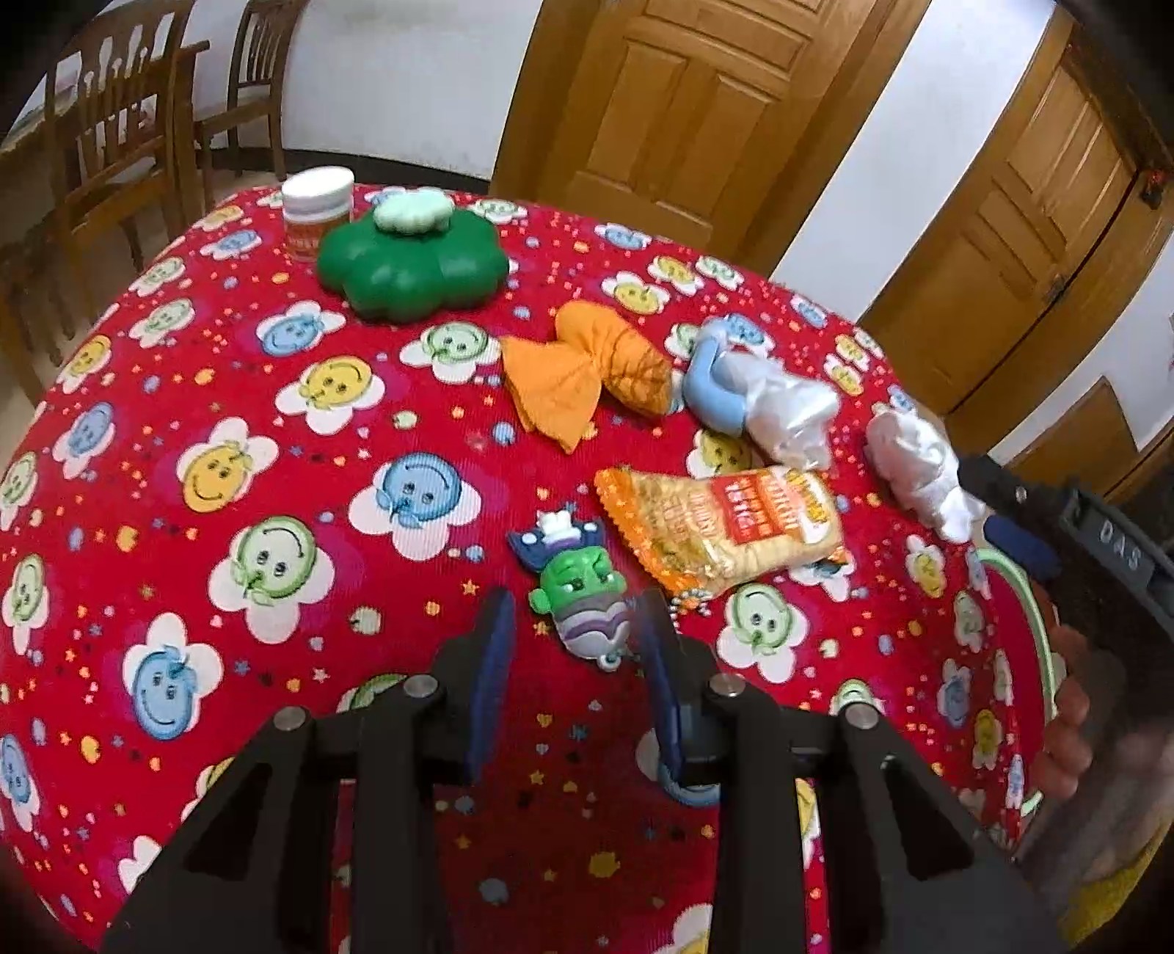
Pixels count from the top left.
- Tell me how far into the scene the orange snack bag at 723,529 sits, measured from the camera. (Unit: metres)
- I'd say 0.138 metres.
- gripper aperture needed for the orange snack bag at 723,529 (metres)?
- Approximately 0.039 metres.
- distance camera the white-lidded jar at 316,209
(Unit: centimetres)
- Estimated at 16.4 centimetres.
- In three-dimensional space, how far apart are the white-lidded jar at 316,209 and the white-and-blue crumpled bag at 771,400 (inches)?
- About 9.0 inches.
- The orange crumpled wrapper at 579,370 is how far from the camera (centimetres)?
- 16.4 centimetres, roughly.
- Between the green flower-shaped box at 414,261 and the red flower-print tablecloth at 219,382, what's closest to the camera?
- Going with the red flower-print tablecloth.
